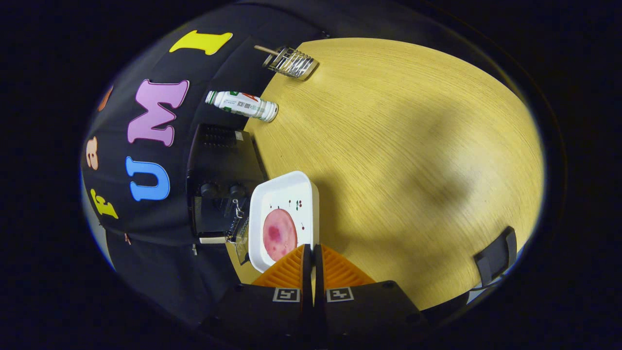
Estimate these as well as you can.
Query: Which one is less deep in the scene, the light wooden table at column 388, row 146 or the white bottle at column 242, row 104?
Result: Looks like the light wooden table.
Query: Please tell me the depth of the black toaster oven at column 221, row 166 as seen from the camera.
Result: It's about 29.0 cm away.
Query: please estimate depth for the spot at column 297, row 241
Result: It's roughly 17.4 cm from the lens.
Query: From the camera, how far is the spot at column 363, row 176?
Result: 20.4 cm from the camera.
